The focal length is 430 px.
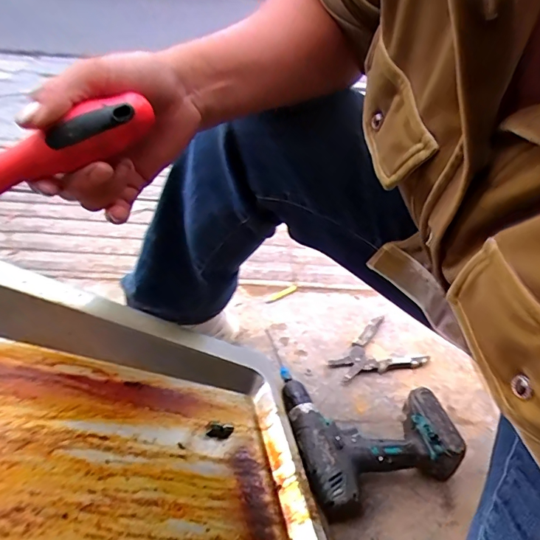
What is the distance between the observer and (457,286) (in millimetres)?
222

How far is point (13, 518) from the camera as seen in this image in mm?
322

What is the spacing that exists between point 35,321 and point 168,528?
23.6cm

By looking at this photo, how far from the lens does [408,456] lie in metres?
0.566

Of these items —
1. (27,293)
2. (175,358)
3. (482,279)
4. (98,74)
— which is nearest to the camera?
(482,279)

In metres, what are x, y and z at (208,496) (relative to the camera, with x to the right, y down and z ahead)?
(-0.061, 0.226, 0.433)

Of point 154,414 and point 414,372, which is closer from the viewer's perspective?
point 154,414

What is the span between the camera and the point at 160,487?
0.409 metres

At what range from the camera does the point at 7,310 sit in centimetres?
42.7

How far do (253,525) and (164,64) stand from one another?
424mm

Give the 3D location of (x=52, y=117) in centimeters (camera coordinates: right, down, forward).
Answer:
(-11.8, -8.2, 23.5)

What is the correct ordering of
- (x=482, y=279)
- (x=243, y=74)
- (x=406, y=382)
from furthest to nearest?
(x=406, y=382) → (x=243, y=74) → (x=482, y=279)

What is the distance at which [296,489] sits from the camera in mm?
482

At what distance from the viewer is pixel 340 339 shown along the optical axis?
0.773m

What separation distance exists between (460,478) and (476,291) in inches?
19.12

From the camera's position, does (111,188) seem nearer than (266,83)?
Yes

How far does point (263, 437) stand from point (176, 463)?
0.134 metres

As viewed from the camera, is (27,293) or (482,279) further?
(27,293)

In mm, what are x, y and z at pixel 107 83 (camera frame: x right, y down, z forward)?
(-94, -107, 250)

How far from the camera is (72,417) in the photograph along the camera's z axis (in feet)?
1.339

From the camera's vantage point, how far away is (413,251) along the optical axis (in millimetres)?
412

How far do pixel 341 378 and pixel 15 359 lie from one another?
0.471 metres

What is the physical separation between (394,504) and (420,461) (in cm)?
6.3
